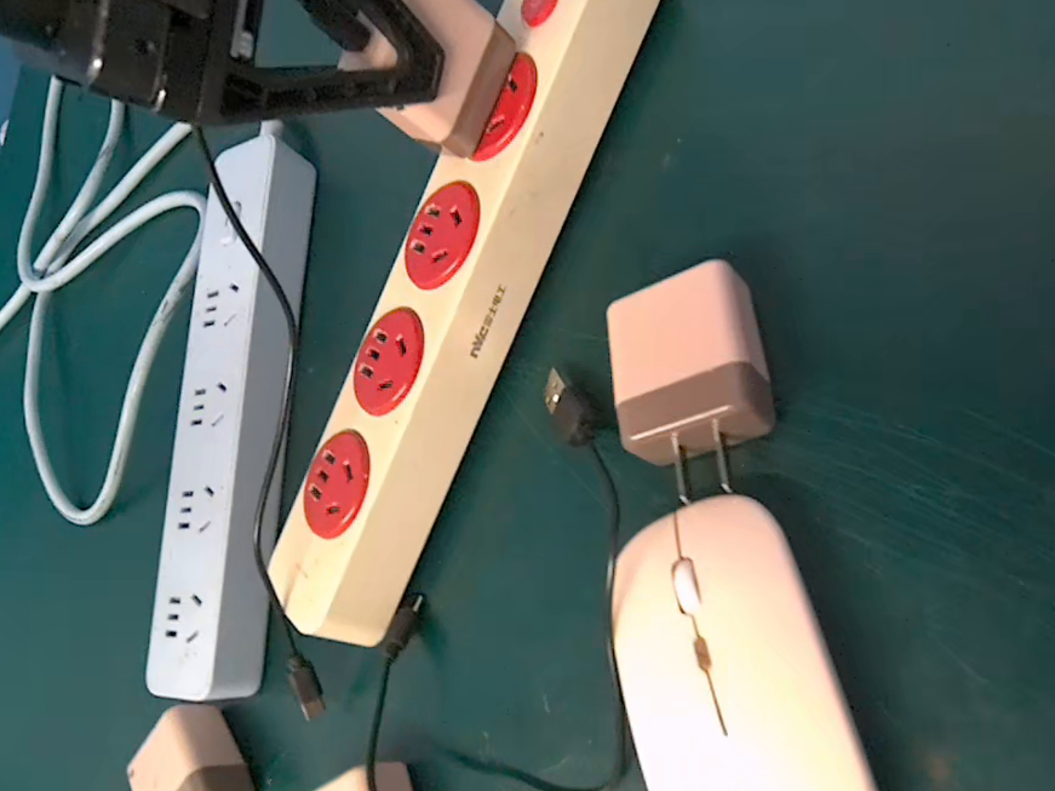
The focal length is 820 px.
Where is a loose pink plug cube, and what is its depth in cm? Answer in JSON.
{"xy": [689, 359], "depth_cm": 23.0}
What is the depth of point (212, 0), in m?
0.198
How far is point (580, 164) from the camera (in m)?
0.285
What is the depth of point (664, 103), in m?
0.282
